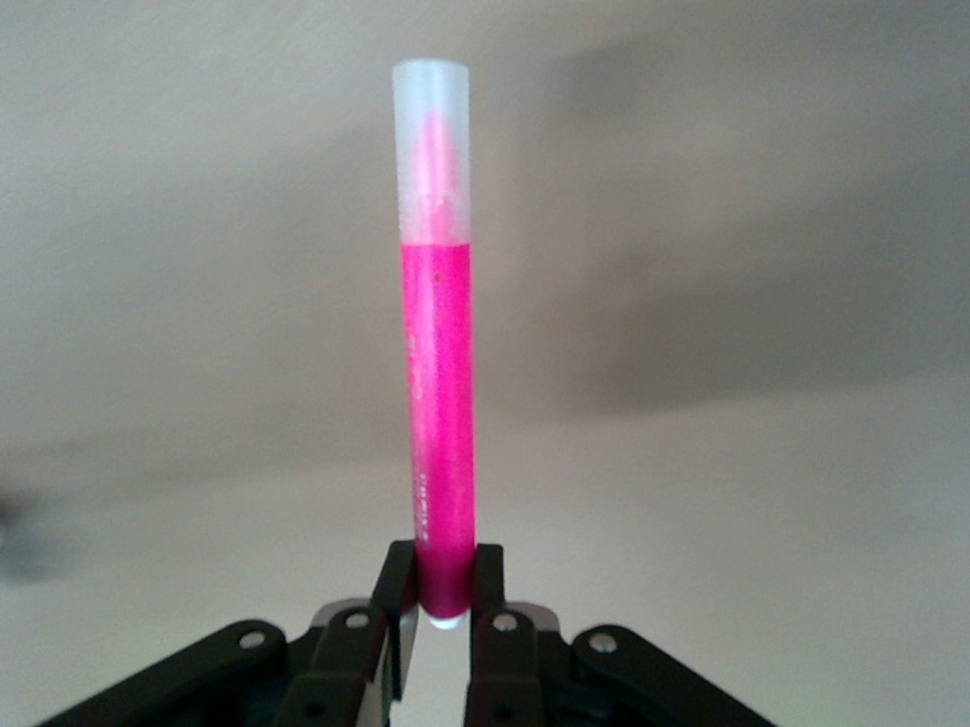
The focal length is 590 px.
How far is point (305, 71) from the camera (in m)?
0.188
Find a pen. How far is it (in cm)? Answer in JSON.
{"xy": [429, 87], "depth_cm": 11.1}
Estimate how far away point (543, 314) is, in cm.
22.7
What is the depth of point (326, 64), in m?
0.187
